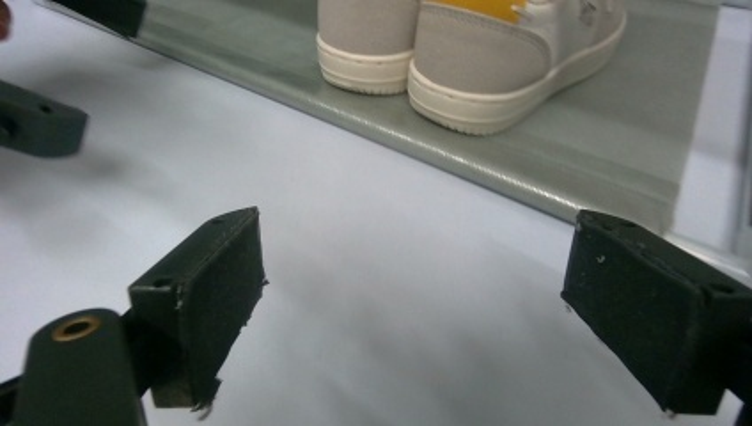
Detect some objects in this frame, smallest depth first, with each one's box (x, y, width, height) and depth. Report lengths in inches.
- beige sneaker: [408, 0, 218, 135]; 6.2 in
- gray shoe rack: [135, 0, 585, 231]; 7.0 in
- beige sneaker: [317, 0, 103, 94]; 7.3 in

